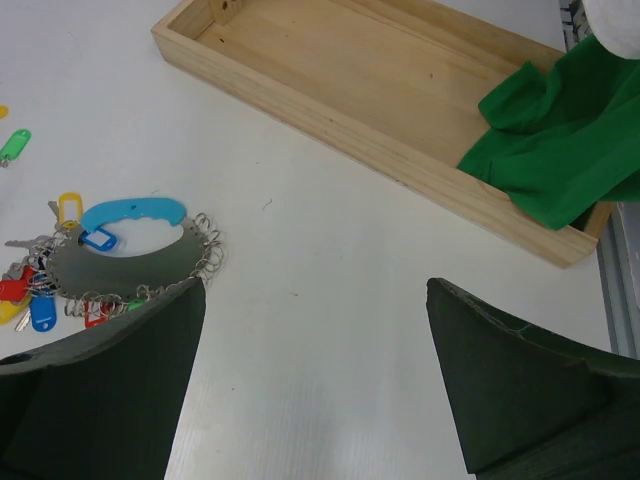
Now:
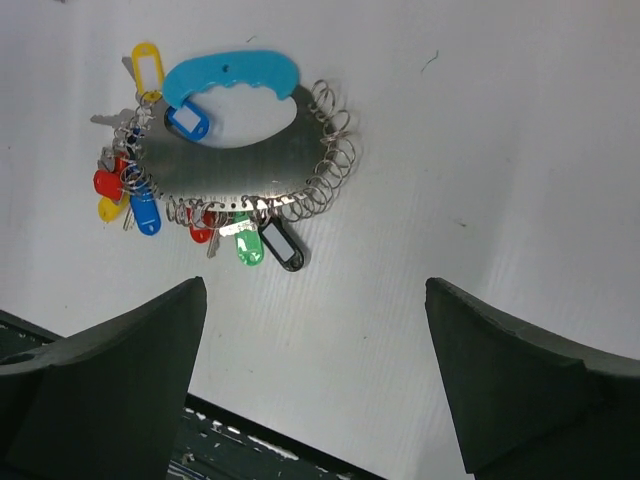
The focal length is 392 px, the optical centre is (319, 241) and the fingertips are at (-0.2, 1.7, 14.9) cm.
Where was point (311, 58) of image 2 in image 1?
[194, 202]
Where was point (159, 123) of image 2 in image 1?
[73, 242]
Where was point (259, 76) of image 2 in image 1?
[158, 212]
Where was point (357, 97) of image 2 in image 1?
[224, 223]
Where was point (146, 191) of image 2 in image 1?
[49, 292]
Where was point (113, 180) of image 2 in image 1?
[18, 285]
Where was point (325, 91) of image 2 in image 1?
[203, 219]
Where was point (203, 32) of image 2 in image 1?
[119, 187]
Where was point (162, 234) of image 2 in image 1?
[56, 329]
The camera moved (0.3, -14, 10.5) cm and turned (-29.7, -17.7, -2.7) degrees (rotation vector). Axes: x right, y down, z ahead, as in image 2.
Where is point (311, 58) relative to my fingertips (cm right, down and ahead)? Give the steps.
Same point in image 1: (194, 202)
Lens distortion: small
With the camera's turn undone = (194, 202) rotated by (29.7, 17.7, 2.7) degrees = (317, -34)
Shift in y = -34 - 58 = -92 px
Pixels from centre = -34 - 241 = -275 px
Depth = (focal length · move down - pixels from centre · move ahead) / shift = (392 · (-14) - (-275) · 10.5) / (-92) = (-5488 - (-2887.5)) / (-92) = -2600.5 / (-92) = 28.3 cm
Right of the camera = (x - centre x) · depth / focal length = (311 - 319) · 28.3 / 392 = -0.6 cm
Down from the camera = (y - centre y) · depth / focal length = (58 - 241) · 28.3 / 392 = -13.2 cm
Offset = (right, down, depth) - fingertips = (-0.6, -13.2, 28.3) - (-0.2, 1.7, 14.9) = (-0.4, -14.9, 13.4) cm
Between the fingers? no
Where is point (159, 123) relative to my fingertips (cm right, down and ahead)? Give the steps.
Same point in image 1: (73, 242)
Lens distortion: small
With the camera's turn undone = (73, 242) rotated by (29.7, 17.7, 2.7) degrees = (203, 24)
Shift in y = 24 - 123 = -99 px
Pixels from centre = 24 - 241 = -217 px
Depth = (focal length · move down - pixels from centre · move ahead) / shift = (392 · (-14) - (-217) · 10.5) / (-99) = (-5488 - (-2278.5)) / (-99) = -3209.5 / (-99) = 32.4 cm
Right of the camera ≈ -13.4 cm
Down from the camera ≈ -9.8 cm
Offset = (right, down, depth) - fingertips = (-13.4, -9.8, 32.4) - (-0.2, 1.7, 14.9) = (-13.2, -11.5, 17.5) cm
Between the fingers? no
